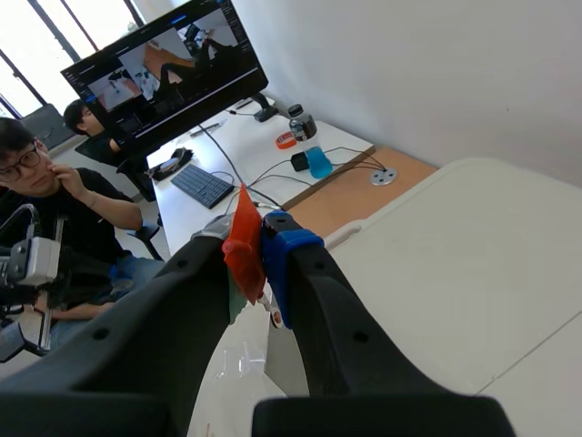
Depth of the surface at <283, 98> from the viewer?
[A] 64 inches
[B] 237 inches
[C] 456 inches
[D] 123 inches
A

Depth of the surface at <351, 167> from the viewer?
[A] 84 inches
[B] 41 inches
B

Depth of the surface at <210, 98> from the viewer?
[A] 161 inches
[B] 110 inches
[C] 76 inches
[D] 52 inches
D

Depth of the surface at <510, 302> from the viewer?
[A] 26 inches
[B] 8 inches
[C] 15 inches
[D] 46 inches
C

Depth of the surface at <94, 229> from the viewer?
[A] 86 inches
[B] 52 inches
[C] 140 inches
B

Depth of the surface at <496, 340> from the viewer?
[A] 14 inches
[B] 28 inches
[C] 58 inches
A

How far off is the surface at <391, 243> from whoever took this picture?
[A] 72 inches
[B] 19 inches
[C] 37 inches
B

